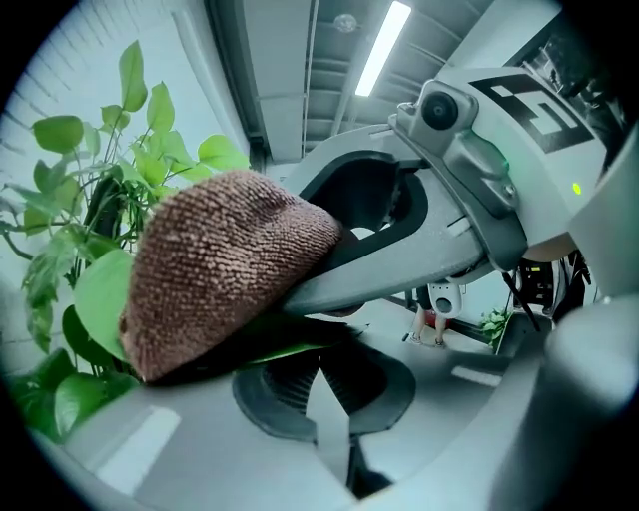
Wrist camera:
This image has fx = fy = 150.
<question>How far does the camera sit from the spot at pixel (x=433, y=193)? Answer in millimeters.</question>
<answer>74</answer>
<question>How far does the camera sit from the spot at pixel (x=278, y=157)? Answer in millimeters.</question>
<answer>2363</answer>
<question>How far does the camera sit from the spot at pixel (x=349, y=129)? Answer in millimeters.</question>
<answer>2120</answer>
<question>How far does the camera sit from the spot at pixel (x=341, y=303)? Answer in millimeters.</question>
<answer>76</answer>
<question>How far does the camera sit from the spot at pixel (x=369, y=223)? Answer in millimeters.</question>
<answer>115</answer>
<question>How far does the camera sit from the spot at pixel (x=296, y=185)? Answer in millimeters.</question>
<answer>99</answer>
